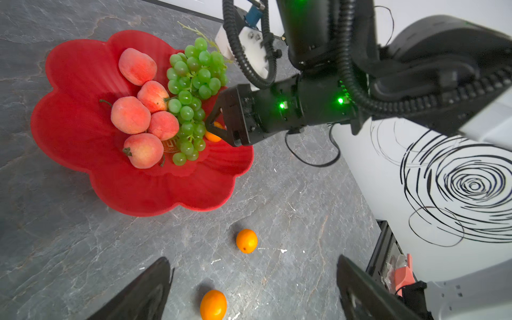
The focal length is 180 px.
1. Can you see if the shallow glossy red flower-rimmed bowl at pixel x=83, y=83 is left of the fingertips?
A: No B: Yes
B
2. What's the vertical misalignment between the gripper heading and the shallow glossy red flower-rimmed bowl at pixel x=83, y=83, seen in the wrist cam?
A: down 7.0 centimetres B: up 7.0 centimetres
B
3. How far should the end effector advance along its axis to be level with the shallow glossy red flower-rimmed bowl at pixel x=83, y=83?
A: 10.0 centimetres B: 16.7 centimetres
B
